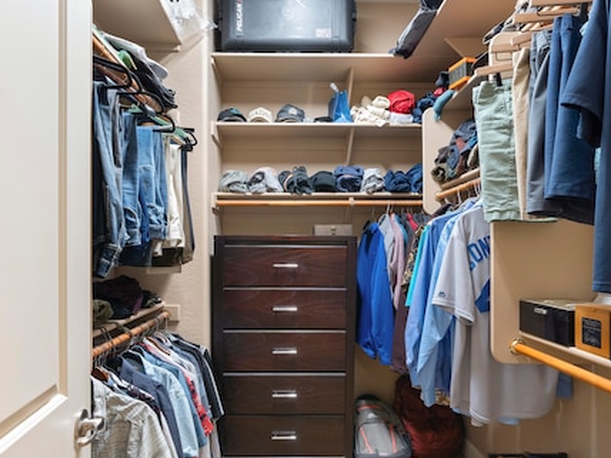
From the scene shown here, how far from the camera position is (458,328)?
4.93 ft

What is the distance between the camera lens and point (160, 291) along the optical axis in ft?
6.95

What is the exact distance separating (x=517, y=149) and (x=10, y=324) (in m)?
1.16

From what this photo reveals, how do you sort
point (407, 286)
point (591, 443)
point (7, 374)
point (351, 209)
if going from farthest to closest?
1. point (351, 209)
2. point (407, 286)
3. point (591, 443)
4. point (7, 374)

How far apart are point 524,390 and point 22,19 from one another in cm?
167

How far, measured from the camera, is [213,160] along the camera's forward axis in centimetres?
239

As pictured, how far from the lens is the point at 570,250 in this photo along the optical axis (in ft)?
4.37

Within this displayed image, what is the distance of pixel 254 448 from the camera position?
2087mm

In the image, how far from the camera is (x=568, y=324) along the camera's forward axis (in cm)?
103

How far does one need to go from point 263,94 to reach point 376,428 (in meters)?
2.14

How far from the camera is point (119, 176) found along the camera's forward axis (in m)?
1.16

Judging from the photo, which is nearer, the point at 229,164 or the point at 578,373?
the point at 578,373

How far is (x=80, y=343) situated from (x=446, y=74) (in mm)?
2051

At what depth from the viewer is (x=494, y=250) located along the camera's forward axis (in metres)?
1.31

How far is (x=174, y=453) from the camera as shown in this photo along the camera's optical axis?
1.30 metres

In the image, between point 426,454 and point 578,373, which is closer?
point 578,373

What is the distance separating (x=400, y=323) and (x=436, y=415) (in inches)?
27.1

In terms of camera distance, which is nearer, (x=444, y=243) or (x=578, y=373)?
(x=578, y=373)

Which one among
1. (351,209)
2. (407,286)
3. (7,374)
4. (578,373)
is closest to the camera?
(7,374)

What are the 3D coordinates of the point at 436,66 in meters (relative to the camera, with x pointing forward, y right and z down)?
(2.53, 0.77, -0.95)

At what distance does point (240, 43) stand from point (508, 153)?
167 centimetres

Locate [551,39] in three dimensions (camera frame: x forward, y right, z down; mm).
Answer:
(1033, 584, -447)

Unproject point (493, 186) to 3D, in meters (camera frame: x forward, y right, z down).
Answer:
(1.30, 0.58, -0.13)
